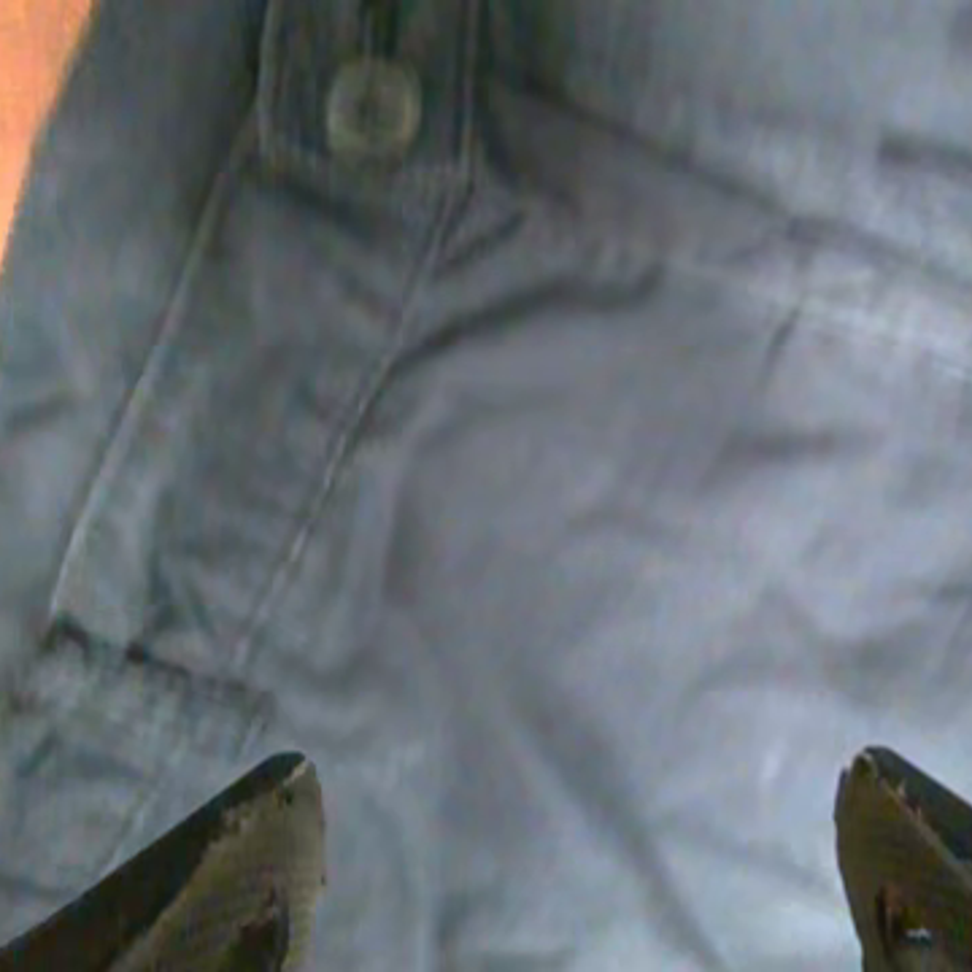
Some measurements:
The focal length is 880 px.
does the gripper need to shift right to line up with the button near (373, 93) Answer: no
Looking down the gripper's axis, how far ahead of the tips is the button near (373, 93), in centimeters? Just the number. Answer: 11.3
